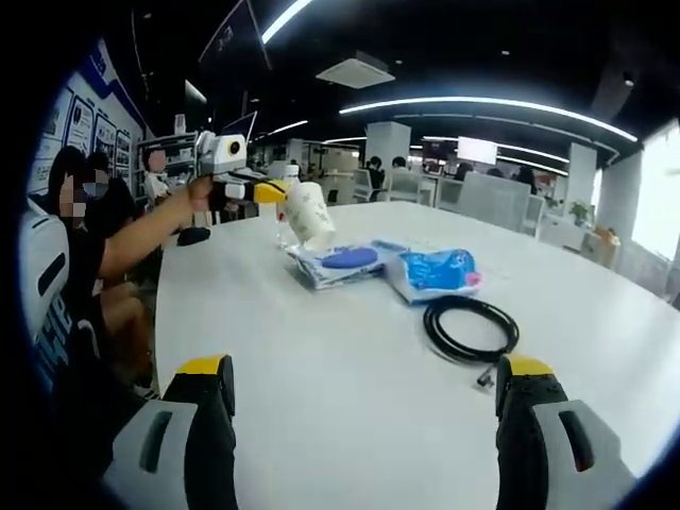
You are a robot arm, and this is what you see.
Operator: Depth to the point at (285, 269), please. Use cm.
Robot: 40 centimeters
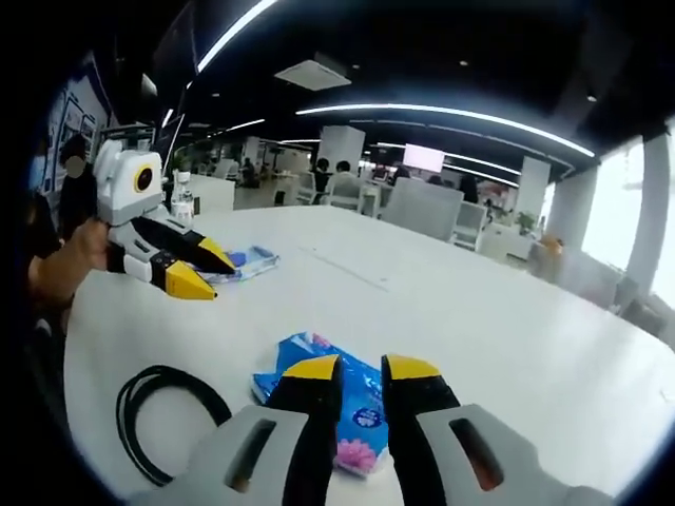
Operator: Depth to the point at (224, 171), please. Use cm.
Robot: 224 centimeters
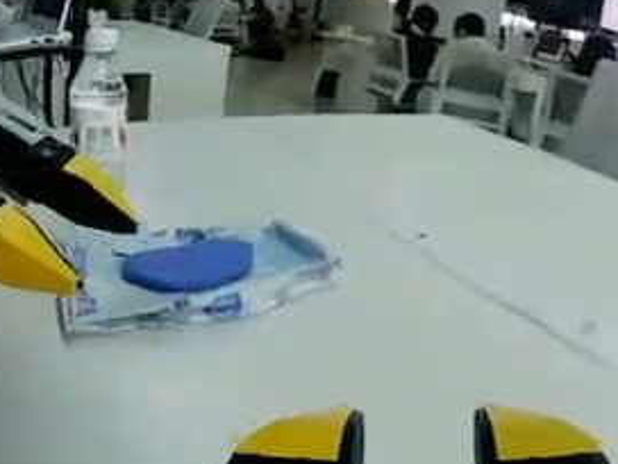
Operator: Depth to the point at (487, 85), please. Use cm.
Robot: 290 centimeters
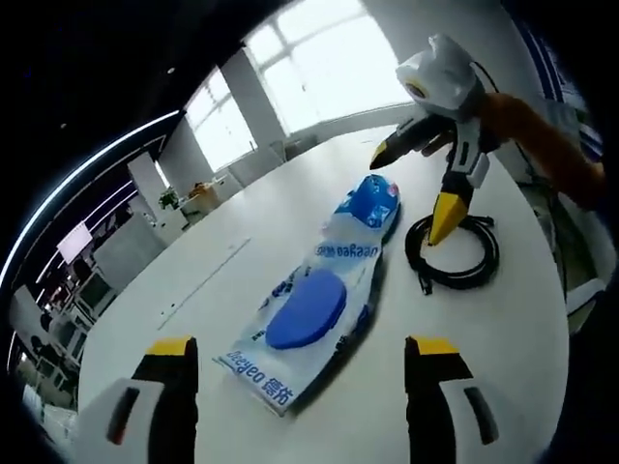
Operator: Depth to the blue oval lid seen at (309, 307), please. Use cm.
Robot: 22 centimeters
